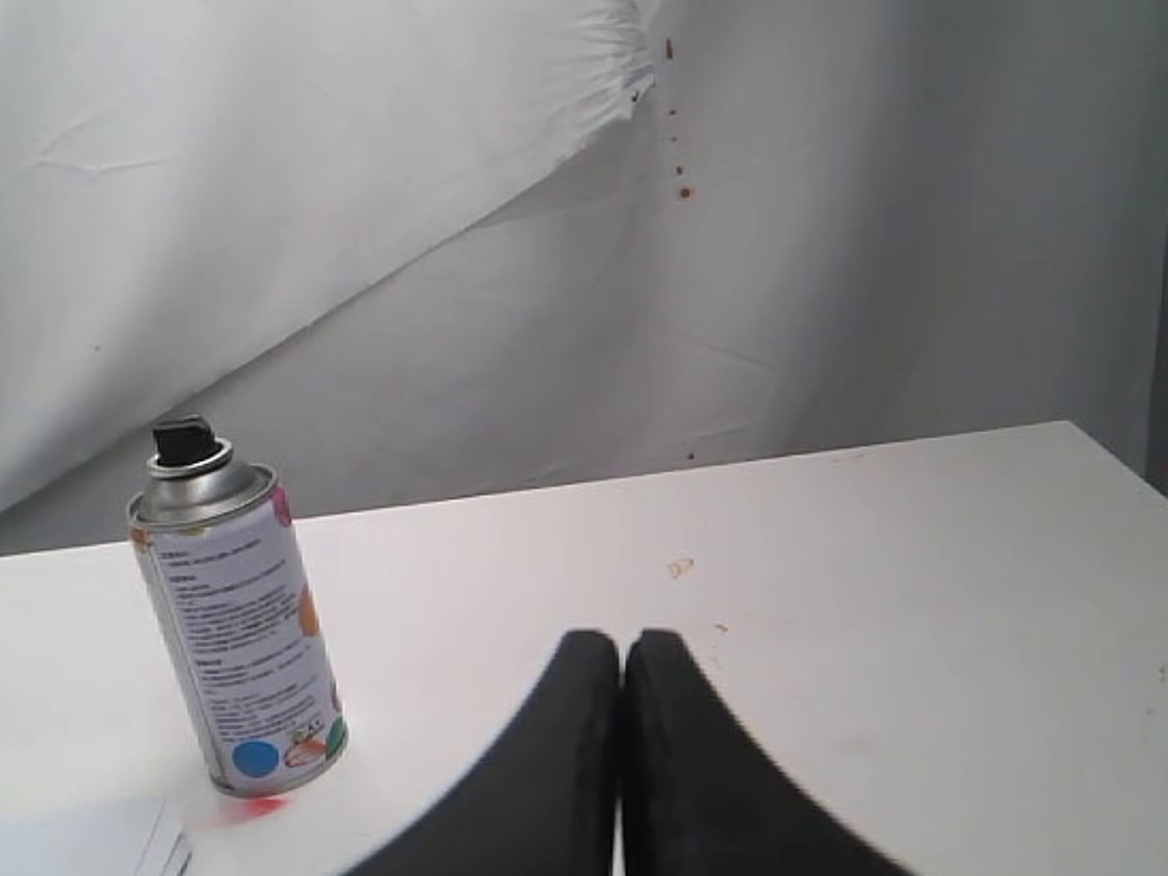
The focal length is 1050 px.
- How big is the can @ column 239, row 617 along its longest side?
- 16.3 centimetres
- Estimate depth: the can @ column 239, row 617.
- 41.6 centimetres
